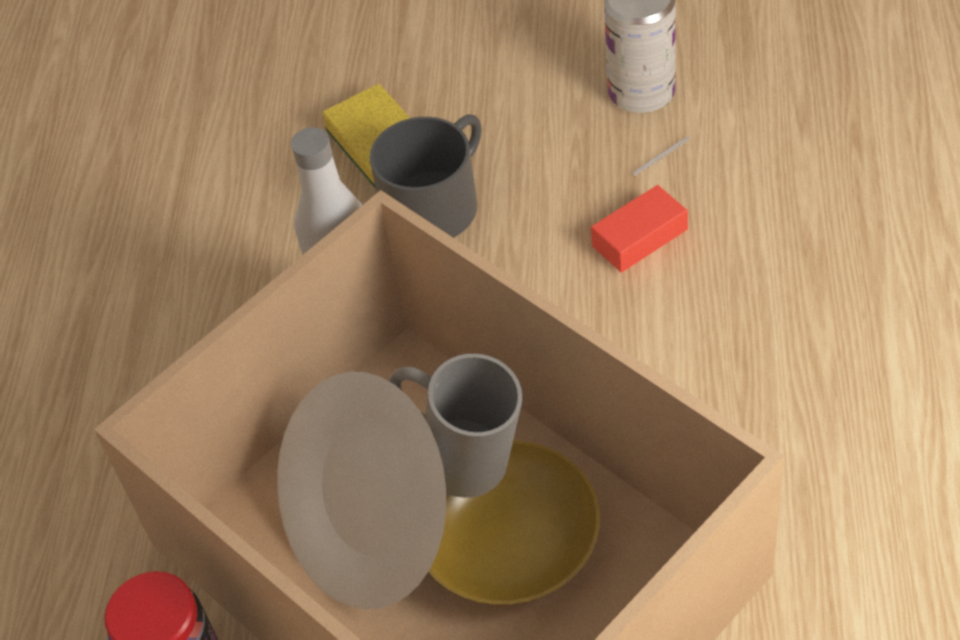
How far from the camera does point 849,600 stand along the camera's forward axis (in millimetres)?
1235

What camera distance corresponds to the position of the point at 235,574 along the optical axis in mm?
1166

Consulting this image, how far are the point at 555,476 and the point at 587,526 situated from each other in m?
0.054

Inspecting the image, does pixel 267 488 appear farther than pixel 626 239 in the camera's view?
No

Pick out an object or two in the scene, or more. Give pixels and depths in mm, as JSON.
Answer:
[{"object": "mug", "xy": [428, 164], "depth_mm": 1537}, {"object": "bowl", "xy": [520, 530], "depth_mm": 1292}]

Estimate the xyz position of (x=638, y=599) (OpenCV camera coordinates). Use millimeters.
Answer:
(104, 184, 1064)

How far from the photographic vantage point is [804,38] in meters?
1.613

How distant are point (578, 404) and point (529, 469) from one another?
7.2 cm

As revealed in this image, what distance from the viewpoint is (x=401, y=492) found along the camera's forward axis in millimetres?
1238

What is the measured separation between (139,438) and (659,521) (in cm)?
41.2

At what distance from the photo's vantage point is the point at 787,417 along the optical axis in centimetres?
134.2

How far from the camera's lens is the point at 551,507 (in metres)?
1.300

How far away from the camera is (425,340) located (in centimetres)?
142.2

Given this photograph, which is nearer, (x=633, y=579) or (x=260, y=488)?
(x=633, y=579)

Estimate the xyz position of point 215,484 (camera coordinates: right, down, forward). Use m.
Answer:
(-0.218, 0.135, 1.331)

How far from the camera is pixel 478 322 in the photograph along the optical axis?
1317 millimetres

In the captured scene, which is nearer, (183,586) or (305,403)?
(183,586)

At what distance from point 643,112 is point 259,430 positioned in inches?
19.77
